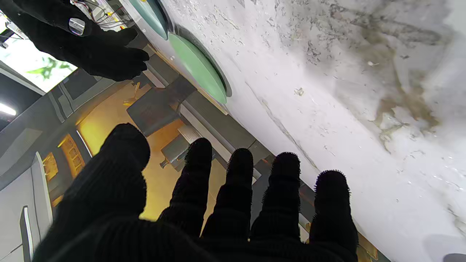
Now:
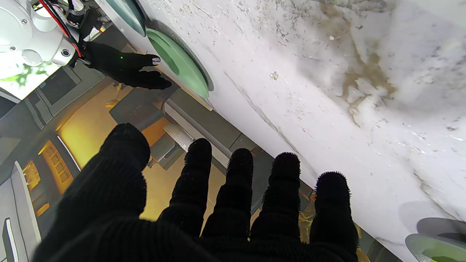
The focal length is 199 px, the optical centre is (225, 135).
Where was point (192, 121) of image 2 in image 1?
[207, 124]
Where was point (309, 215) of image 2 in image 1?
hidden
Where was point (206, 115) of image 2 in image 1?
[222, 119]
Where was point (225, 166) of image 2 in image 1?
hidden
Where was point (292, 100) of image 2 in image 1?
[316, 117]
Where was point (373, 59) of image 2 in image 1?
[417, 90]
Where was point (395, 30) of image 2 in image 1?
[448, 65]
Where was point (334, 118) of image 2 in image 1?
[361, 141]
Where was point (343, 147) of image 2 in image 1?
[368, 170]
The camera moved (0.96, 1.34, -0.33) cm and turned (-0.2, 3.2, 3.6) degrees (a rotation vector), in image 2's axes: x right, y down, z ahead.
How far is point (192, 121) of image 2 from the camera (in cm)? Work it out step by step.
Same point in image 1: (207, 124)
Lens distortion: small
Corrected for the turn = (207, 124) rotated by (0.2, -3.2, -3.6) degrees = (195, 125)
Shift in y = 125 - 121 = 4 px, too small to triangulate
Depth: about 65.2 cm
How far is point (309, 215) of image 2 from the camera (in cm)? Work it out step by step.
Same point in image 1: hidden, so can't triangulate
Depth: about 44.3 cm
